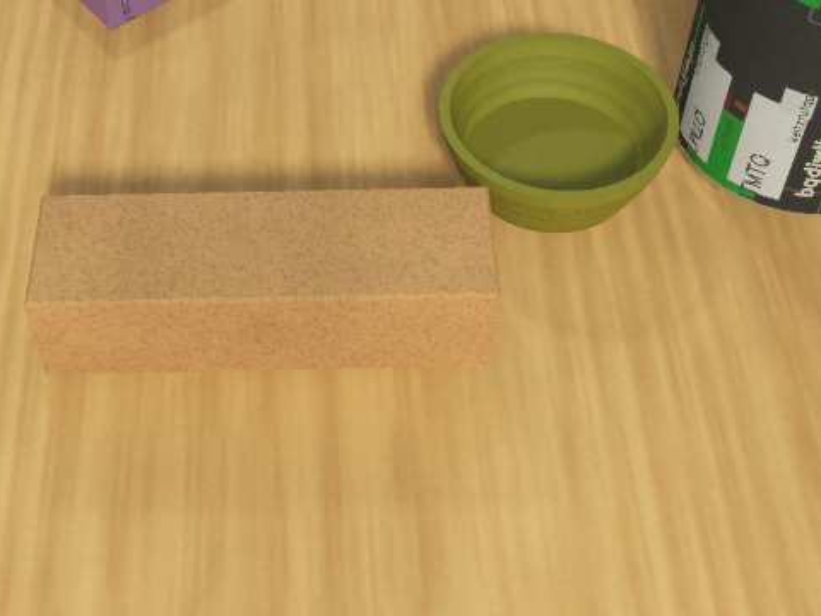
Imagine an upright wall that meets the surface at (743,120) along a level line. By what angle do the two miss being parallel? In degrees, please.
0°
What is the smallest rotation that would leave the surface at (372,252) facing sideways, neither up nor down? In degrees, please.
90°
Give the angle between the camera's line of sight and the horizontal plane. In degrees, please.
52°
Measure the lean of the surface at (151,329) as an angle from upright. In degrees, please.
0°
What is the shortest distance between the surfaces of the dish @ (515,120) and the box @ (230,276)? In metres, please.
0.007 m
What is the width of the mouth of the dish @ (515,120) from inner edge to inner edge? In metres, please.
0.056 m
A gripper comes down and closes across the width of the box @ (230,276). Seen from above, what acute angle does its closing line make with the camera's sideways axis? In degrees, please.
85°
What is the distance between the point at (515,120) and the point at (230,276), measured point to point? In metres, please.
0.105 m
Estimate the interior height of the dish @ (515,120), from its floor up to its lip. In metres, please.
0.016 m
